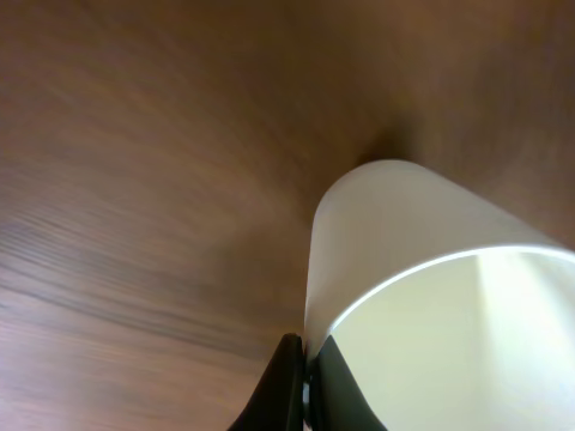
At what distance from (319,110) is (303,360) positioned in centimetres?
11.5

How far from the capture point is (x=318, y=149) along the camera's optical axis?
173 millimetres

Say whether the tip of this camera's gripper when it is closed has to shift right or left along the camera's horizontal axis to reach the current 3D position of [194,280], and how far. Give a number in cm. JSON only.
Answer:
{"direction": "left", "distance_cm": 5.0}

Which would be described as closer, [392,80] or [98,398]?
[392,80]

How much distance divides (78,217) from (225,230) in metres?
0.07

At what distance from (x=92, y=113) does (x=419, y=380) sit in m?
0.17

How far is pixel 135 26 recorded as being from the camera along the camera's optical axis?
0.520 feet

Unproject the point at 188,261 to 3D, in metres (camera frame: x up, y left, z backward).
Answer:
(-0.022, 0.047, -0.190)

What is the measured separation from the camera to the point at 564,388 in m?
0.11

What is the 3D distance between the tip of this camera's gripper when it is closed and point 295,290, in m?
0.10

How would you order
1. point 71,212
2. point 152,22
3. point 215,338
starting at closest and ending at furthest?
point 152,22
point 71,212
point 215,338

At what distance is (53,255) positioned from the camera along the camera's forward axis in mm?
189

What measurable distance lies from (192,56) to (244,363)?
15.2 centimetres

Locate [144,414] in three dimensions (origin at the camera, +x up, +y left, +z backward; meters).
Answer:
(-0.111, 0.079, -0.219)

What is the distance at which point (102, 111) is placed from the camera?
0.17 metres

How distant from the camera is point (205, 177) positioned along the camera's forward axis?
6.99 inches

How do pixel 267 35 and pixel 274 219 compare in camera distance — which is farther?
pixel 274 219

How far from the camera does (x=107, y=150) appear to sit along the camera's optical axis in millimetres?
174

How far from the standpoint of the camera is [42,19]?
15.8 cm

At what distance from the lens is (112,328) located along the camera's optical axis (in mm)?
202

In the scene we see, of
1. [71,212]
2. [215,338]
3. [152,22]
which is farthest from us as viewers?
[215,338]

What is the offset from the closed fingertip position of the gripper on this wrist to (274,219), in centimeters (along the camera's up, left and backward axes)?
(3.2, 1.1, -8.8)

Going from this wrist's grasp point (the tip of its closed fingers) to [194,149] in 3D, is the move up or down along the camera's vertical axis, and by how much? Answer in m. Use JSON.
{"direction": "up", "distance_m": 0.063}

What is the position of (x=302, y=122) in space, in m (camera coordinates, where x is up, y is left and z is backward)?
(0.040, -0.007, -0.169)

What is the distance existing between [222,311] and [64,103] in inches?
4.61
